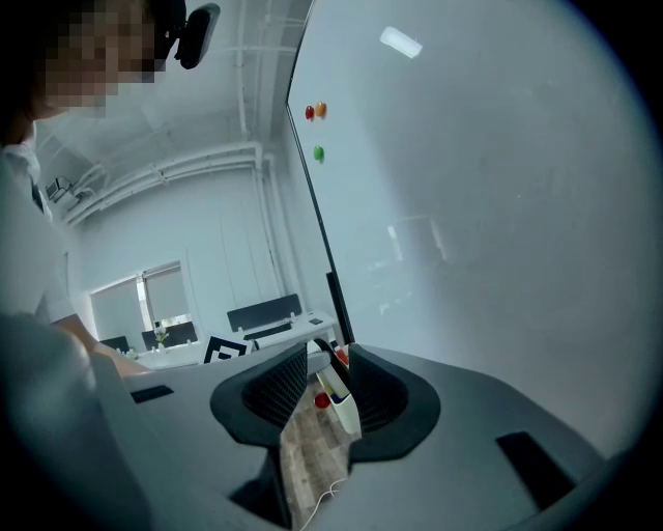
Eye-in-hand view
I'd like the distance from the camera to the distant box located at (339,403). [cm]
Maybe 19.7 centimeters.
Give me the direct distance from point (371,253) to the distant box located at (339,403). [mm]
Roughly 236 millimeters.
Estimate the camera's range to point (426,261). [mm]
About 131 millimeters.
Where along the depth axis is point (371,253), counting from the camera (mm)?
It's 207 millimeters away.
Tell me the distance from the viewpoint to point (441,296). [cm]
Point (441,296) sits about 12.2 centimeters away.
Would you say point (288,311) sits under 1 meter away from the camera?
nope
